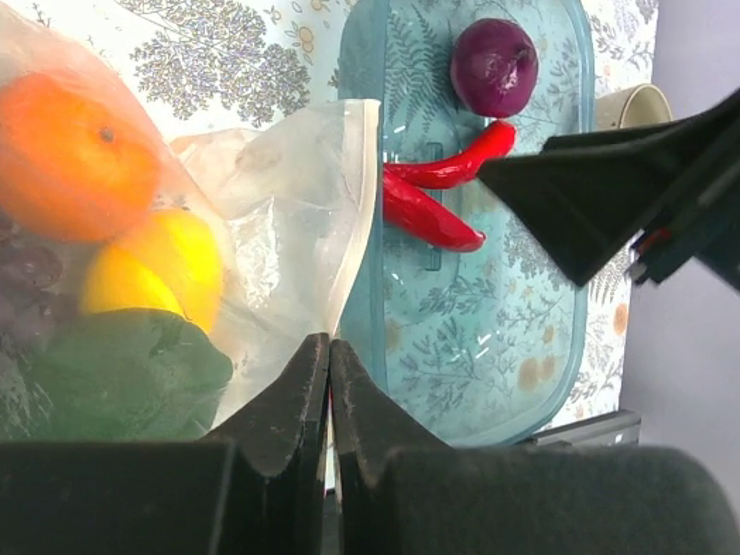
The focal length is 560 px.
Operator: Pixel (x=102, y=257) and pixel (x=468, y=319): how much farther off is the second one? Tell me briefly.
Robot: Just about 0.280 metres.
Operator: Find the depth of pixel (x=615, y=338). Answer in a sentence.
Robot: Pixel (x=615, y=338) sits about 0.728 metres away.
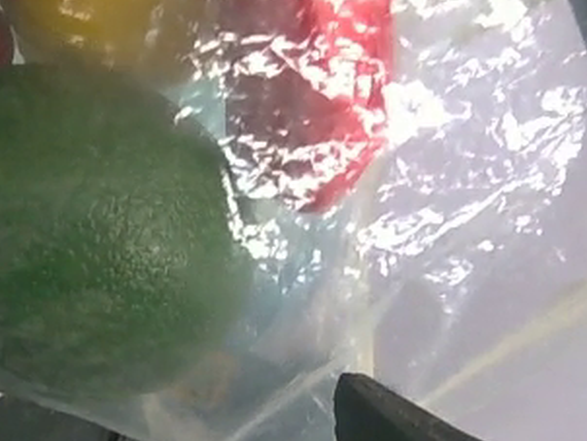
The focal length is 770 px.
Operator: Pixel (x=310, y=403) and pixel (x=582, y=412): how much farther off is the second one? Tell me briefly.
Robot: Just about 0.593 metres.
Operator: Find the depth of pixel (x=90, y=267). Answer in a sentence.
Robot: Pixel (x=90, y=267) sits about 0.106 metres away.
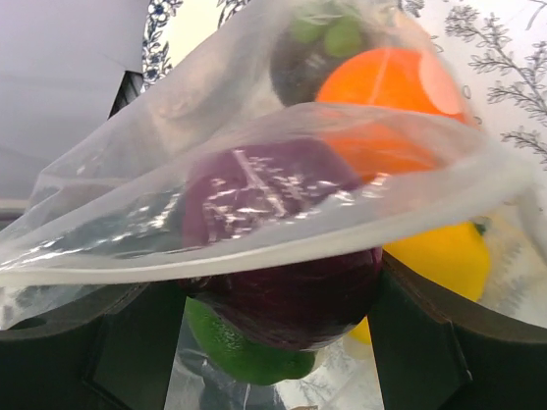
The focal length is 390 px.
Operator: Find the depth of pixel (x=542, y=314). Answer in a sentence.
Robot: Pixel (x=542, y=314) sits about 0.180 metres away.
